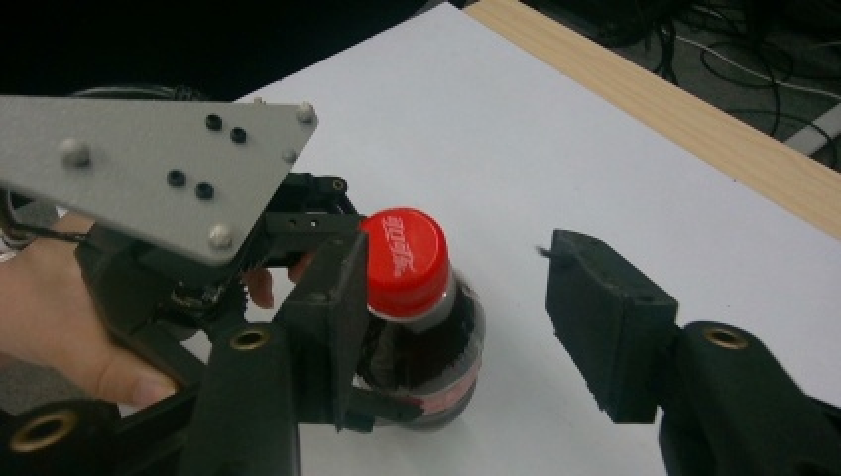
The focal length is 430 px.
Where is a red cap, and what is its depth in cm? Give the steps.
Pixel: (407, 242)
Edges: (401, 210), (412, 316)
Apparent size = sqrt((412 - 401)**2 + (316 - 210)**2) = 107 px
Real size ~ 3.4 cm
Distance from the camera = focal length * real size / apparent size = 430 * 3.4 / 107 = 13.7 cm
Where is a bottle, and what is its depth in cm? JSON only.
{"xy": [425, 340], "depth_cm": 15.2}
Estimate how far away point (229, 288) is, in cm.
15.3
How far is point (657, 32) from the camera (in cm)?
154.0
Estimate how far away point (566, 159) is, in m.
0.389
